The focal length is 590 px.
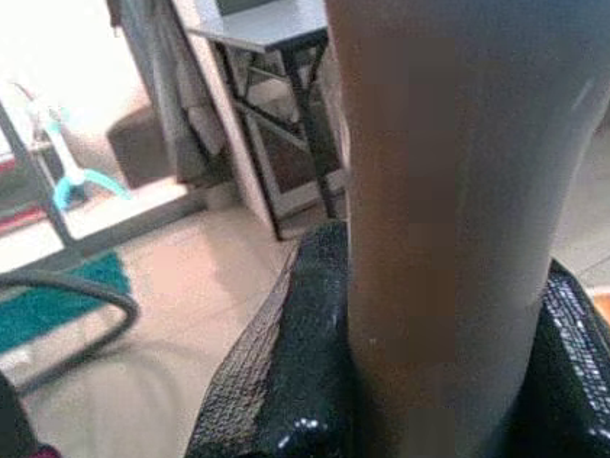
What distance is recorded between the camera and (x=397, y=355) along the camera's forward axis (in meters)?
0.060

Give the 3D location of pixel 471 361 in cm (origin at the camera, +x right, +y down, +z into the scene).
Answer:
(1.7, 1.3, 5.9)

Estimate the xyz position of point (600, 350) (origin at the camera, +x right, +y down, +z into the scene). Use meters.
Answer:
(0.030, 0.012, 0.058)

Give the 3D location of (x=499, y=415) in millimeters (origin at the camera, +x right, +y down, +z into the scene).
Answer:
(21, 20, 63)

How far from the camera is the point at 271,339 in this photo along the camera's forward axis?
6.4 cm

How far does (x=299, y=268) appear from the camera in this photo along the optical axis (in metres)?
0.070

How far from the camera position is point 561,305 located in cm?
6.1

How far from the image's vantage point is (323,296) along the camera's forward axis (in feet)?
0.216

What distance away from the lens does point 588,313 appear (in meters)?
0.062

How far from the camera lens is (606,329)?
6.2 cm

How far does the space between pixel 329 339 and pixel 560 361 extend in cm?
2.3

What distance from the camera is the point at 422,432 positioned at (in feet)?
0.211

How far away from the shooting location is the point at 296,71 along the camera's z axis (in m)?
1.020
